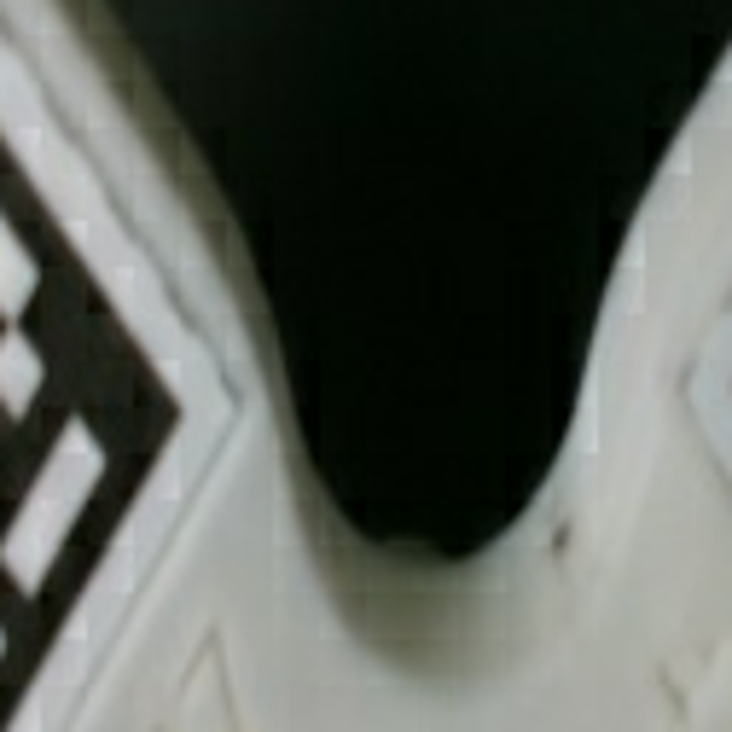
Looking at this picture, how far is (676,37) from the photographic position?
10.0 cm

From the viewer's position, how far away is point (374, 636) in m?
0.06

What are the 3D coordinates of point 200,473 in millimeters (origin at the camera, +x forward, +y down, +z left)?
(62, 4, 11)

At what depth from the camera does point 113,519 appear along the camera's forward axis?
62 mm

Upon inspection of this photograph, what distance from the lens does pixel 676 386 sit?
0.204ft

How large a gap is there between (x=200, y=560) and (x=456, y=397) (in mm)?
48

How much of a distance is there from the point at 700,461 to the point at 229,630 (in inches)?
1.29

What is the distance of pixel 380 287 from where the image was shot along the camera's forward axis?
0.10m

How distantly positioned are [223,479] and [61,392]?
0.036 ft

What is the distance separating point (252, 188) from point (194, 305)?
4.1cm

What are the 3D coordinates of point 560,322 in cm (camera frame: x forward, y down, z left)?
(10.4, -0.3, -2.2)

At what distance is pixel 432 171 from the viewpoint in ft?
0.33

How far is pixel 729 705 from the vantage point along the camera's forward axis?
0.07m

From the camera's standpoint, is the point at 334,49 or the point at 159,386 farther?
the point at 334,49

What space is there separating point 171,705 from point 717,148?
4.4 cm

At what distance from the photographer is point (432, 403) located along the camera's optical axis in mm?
104

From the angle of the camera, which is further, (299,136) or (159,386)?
(299,136)

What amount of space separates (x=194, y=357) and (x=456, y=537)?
0.175ft

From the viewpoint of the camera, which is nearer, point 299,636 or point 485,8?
point 299,636

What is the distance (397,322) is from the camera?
0.337 feet

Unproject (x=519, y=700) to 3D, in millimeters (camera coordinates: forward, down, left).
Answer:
(64, 13, -11)
